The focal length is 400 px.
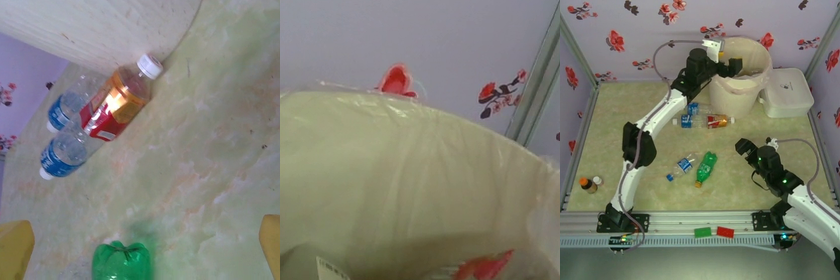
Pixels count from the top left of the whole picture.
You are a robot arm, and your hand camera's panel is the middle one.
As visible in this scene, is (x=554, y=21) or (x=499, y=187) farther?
(x=554, y=21)

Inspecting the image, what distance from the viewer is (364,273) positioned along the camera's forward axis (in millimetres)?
365

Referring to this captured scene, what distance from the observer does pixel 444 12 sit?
0.41m

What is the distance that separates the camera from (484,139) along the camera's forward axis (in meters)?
0.29

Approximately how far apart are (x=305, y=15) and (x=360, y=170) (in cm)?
12.8

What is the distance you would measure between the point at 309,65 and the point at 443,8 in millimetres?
150

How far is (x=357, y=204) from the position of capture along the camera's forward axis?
0.33 m

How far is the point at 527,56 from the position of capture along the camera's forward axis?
21.96 inches

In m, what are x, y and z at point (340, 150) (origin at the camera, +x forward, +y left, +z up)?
(0.300, 0.057, -0.008)

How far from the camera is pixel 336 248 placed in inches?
13.56

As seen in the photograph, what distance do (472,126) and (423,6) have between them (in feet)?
0.52

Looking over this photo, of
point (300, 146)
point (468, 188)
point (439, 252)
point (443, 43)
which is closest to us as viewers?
point (300, 146)

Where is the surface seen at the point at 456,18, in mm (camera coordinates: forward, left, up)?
(422, -40, 132)

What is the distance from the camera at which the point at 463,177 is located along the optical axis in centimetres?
30.5

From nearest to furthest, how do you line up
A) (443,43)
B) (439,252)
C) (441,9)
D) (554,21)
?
(439,252) → (441,9) → (443,43) → (554,21)

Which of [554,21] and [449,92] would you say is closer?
[449,92]

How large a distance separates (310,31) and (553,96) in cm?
40.6

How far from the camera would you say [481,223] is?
308 millimetres

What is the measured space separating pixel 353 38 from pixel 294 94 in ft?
0.36

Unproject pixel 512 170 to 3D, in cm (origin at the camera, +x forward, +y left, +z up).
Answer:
(27.8, -6.6, -2.2)

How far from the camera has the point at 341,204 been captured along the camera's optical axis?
32.5 cm

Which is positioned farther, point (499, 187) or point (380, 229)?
point (380, 229)

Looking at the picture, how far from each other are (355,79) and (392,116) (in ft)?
0.33
